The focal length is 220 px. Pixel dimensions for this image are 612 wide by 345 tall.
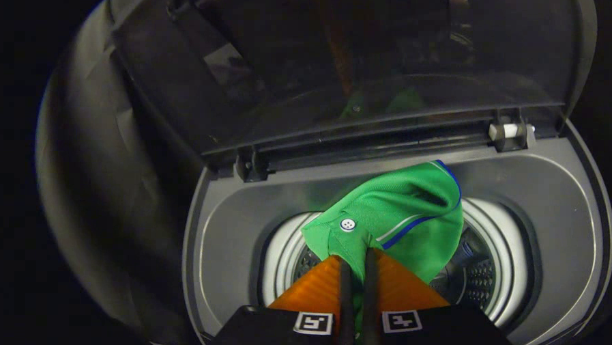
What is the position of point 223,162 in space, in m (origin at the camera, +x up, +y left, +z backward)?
(0.011, 0.093, -0.232)

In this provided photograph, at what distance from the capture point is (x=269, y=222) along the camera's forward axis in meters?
0.252

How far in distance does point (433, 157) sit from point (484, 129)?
0.056 metres

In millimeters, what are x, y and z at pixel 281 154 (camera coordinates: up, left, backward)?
(20, 24, -211)

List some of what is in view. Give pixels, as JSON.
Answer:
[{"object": "top-loading washing machine", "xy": [550, 197]}, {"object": "tinted lid", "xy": [353, 33]}, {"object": "green polo shirt", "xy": [394, 218]}]

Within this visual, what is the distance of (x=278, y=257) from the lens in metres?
0.248

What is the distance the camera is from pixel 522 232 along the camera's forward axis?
127 millimetres

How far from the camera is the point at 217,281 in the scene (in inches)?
6.84

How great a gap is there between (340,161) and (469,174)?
0.117 m

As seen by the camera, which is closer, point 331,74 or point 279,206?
point 331,74

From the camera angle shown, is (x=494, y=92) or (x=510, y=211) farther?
(x=510, y=211)

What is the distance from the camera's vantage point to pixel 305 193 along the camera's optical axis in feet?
0.706

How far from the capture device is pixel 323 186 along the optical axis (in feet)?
0.653

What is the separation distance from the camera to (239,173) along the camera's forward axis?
21.3 centimetres

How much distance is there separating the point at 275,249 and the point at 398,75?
0.246 meters

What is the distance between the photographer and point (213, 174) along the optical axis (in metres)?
0.237

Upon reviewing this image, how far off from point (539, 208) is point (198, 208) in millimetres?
324

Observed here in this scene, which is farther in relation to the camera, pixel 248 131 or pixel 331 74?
pixel 248 131
